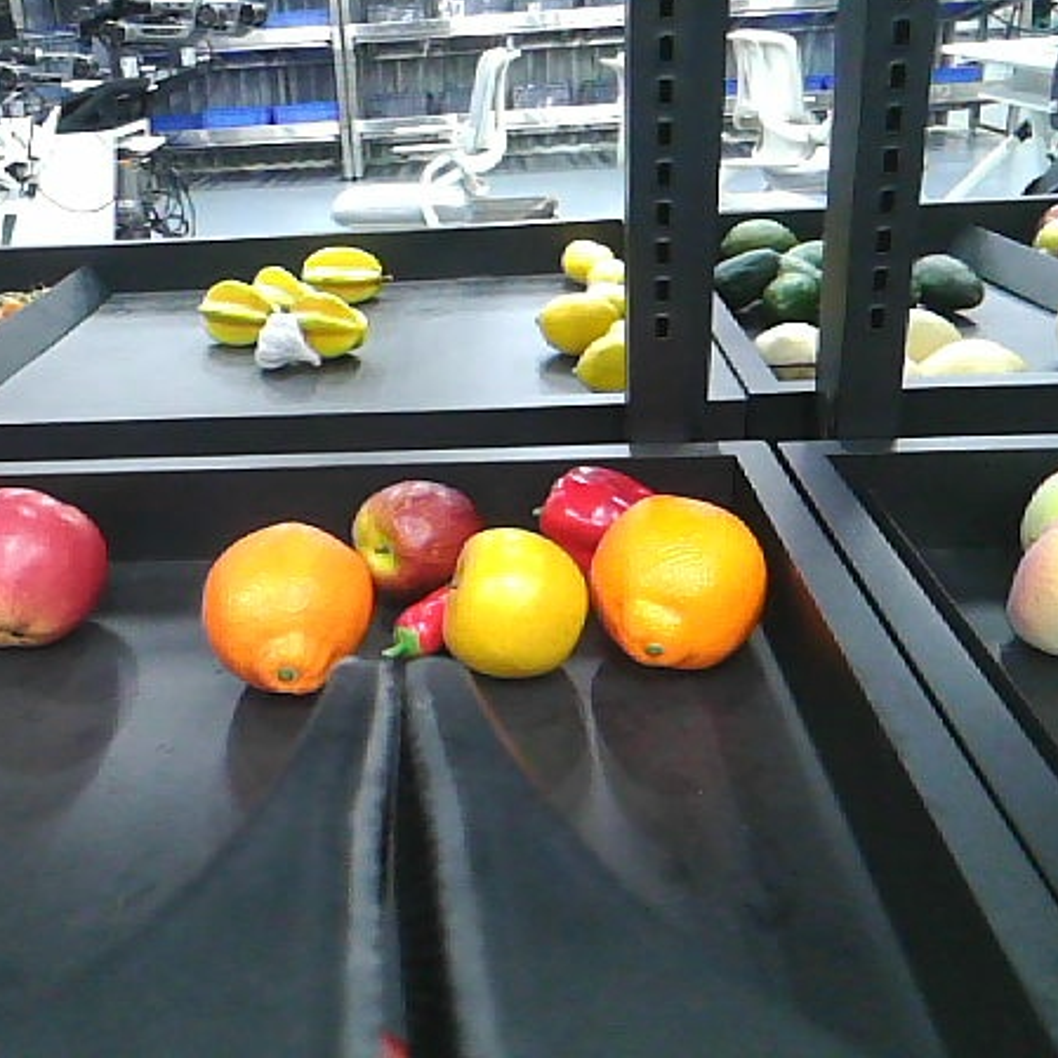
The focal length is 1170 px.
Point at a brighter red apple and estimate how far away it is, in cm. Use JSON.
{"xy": [27, 557], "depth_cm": 67.4}
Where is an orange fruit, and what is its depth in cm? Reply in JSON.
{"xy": [288, 597], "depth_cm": 60.7}
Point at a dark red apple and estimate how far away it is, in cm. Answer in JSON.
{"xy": [413, 526], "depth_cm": 69.7}
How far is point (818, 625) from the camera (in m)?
0.565
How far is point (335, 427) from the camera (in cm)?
88.5
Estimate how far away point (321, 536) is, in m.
0.647
